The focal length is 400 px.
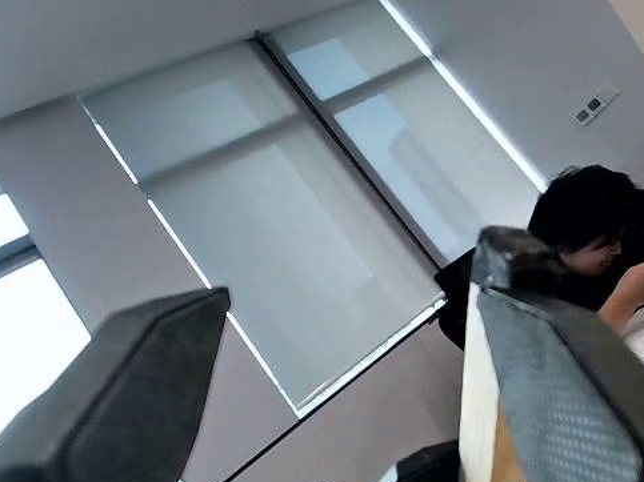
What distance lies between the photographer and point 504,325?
7.9cm

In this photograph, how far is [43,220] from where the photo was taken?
5.752 ft

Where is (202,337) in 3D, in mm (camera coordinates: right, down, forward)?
(-24, 19, 80)

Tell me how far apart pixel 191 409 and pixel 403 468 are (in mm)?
118

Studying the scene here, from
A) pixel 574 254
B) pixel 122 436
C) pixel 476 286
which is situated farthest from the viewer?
pixel 574 254

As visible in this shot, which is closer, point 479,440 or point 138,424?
point 138,424

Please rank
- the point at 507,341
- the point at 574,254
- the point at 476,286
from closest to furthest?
the point at 507,341 → the point at 476,286 → the point at 574,254

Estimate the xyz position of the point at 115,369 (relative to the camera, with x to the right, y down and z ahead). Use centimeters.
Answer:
(-3.1, 1.9, 6.0)

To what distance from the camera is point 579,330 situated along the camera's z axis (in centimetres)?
6.3

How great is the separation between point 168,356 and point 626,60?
247.3 cm

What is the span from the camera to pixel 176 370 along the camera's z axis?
2.79 inches

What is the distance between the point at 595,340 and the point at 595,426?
0.048 ft

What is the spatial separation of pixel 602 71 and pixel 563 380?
97.98 inches

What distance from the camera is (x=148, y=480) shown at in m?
0.060

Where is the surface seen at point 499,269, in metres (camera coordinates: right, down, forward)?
(0.041, 0.007, 0.091)

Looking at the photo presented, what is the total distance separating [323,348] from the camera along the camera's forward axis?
1.931 m

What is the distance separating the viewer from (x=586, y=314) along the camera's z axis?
67mm

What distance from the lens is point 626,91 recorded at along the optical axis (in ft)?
6.400

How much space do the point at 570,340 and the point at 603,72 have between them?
248.9cm

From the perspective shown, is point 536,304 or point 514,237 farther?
point 514,237

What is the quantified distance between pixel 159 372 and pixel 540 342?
6.5cm

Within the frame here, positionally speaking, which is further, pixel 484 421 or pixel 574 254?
pixel 574 254

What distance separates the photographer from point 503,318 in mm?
80
